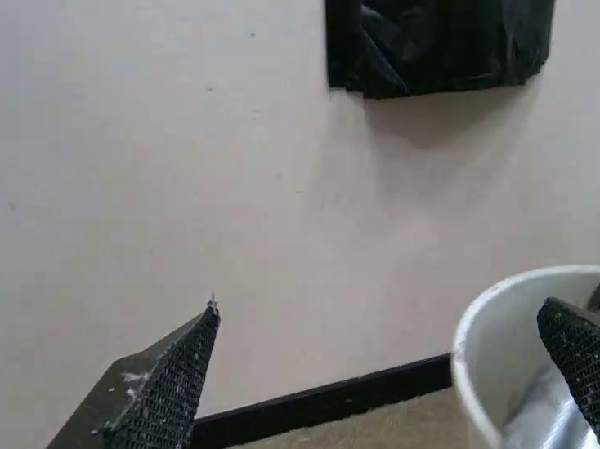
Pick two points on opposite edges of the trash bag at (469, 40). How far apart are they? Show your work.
Physical size ≈ 30.4 cm
Opposite edges: (327, 40), (548, 40)
Apparent size = 548 − 327 = 221 px
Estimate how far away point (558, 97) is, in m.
0.587
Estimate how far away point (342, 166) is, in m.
0.567
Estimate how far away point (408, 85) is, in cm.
51.5
